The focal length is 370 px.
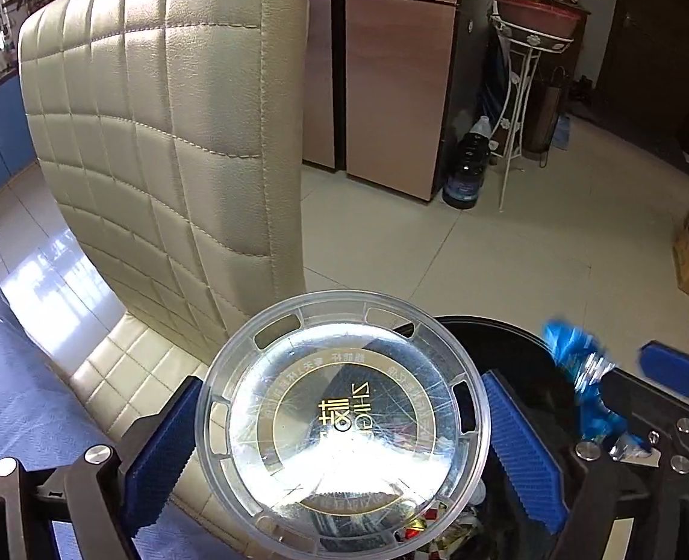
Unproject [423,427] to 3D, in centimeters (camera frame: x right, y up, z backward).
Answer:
(2.5, -4.7, -10.9)

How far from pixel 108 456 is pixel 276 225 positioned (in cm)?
15.7

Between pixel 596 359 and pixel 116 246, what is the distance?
1.454 feet

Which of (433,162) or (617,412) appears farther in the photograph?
(433,162)

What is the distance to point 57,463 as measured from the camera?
0.135 m

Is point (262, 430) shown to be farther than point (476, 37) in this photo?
No

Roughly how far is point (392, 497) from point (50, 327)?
152.3 cm

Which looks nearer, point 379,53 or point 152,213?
point 152,213

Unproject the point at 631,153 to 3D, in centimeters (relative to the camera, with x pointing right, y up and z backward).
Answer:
(208.4, 91.1, -197.0)

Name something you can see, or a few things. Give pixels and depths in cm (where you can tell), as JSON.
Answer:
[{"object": "clear plastic lid", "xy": [346, 427]}, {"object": "cream quilted chair", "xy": [162, 108], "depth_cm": 18.1}]

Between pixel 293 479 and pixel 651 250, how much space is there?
1.915 m

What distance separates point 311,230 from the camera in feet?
4.419

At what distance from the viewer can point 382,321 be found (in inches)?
5.11

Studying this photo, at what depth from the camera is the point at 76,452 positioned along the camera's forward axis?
14.6 centimetres

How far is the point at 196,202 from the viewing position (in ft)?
0.692

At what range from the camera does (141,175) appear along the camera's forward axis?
244mm

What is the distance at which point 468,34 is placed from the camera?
101.1 cm

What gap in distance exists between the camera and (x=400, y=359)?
12.3cm
